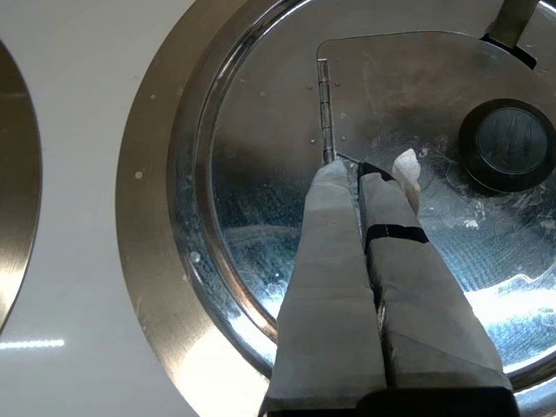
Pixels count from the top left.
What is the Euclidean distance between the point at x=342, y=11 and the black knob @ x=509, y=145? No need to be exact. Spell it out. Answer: One hundred eleven millimetres.
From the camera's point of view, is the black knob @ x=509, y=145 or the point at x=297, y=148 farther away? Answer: The point at x=297, y=148.
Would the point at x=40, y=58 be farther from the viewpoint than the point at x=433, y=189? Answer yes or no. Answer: Yes.
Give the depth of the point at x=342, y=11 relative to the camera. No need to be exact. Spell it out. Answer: Two hundred twenty-seven millimetres.
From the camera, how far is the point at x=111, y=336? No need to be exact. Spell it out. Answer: Two hundred twelve millimetres.
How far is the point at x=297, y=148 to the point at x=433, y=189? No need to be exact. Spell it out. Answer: Sixty-seven millimetres.
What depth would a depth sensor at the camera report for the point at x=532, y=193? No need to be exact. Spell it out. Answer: One hundred ninety-two millimetres.
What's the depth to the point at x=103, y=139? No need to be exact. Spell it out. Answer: Two hundred forty millimetres.
